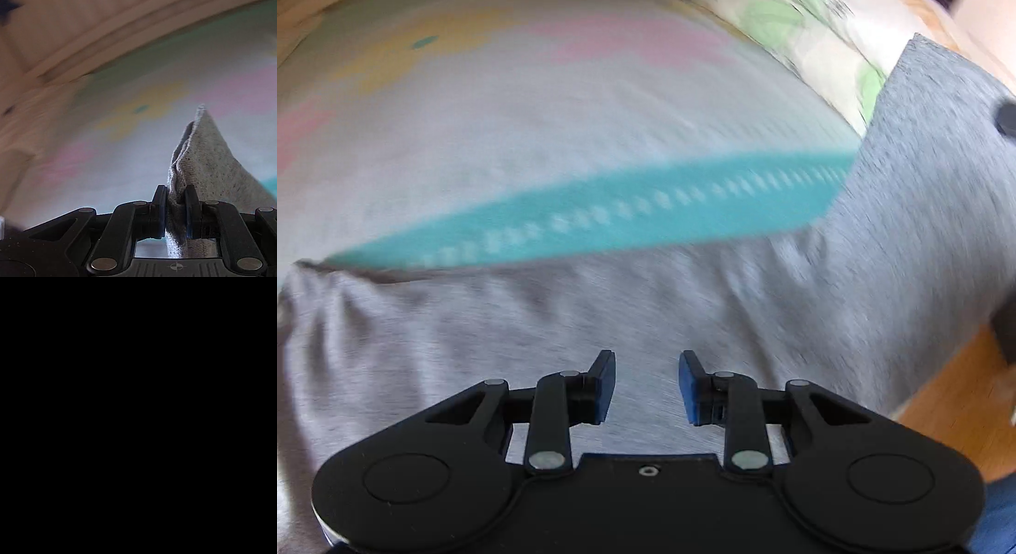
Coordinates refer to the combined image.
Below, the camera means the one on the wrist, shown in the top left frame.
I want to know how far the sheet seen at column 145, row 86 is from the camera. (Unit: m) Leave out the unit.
0.92
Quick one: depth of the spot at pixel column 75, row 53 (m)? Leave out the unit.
1.39
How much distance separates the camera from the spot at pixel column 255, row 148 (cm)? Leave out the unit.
42
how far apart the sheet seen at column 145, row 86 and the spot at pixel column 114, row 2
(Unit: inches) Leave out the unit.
24
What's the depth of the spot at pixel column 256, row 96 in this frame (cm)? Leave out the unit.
53
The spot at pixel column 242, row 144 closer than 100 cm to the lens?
yes
